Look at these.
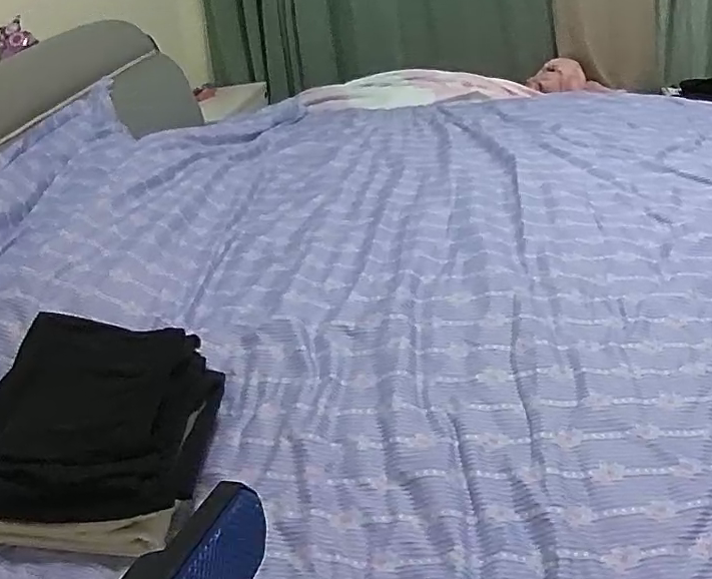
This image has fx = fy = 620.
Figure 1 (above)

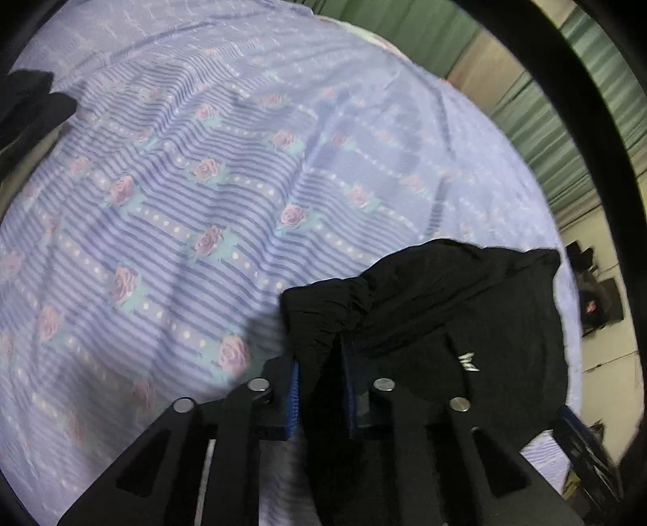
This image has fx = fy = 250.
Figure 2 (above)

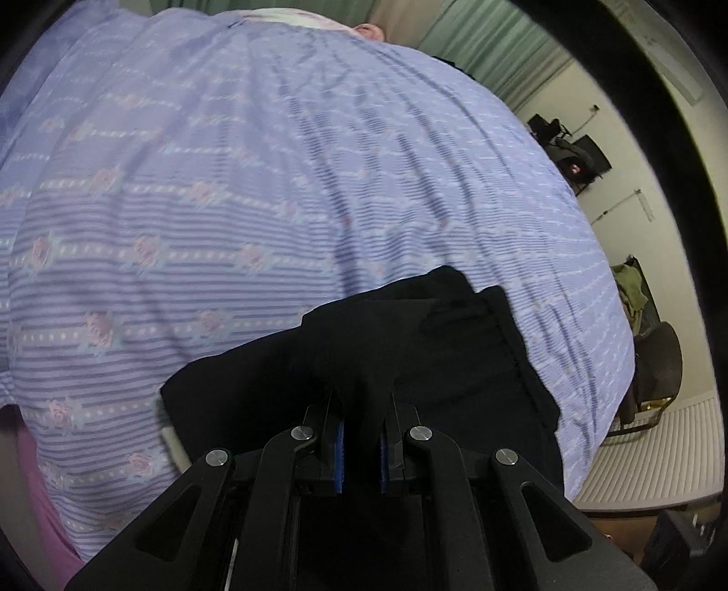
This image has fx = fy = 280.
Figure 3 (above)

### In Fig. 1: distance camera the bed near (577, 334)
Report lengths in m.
I'd say 0.74 meters.

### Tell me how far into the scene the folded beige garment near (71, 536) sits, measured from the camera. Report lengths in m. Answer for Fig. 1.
Maybe 0.58 meters.

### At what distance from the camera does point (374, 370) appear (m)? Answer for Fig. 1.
0.74 meters.

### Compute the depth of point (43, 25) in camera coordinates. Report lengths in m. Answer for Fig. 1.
Estimated at 1.62 meters.

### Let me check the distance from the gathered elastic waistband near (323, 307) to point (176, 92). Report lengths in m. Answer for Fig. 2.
0.23 meters or so.

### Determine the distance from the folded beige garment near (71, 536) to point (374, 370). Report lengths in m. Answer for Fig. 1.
roughly 0.41 meters

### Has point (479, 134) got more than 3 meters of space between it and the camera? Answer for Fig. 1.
nope

